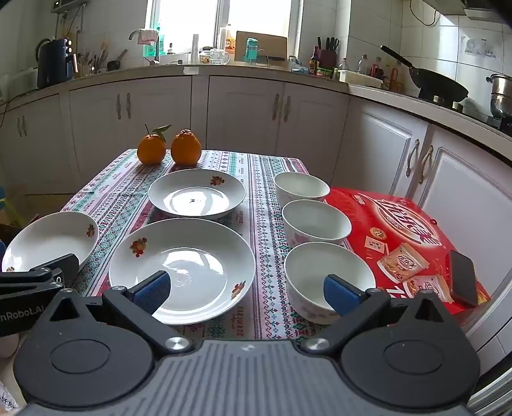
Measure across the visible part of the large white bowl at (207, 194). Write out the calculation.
Real size ~ 18.3 cm
Opposite edges: (148, 191), (244, 196)
Apparent size = sqrt((244 - 148)**2 + (196 - 191)**2) = 96 px
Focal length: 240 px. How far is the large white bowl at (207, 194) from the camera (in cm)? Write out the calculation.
Depth = focal length * real size / apparent size = 240 * 18.3 / 96 = 45.8 cm
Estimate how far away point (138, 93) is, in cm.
101.7
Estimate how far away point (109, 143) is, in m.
1.148
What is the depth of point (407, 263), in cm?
37.8
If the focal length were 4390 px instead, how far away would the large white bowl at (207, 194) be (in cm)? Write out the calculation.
Depth = focal length * real size / apparent size = 4390 * 18.3 / 96 = 836.8 cm
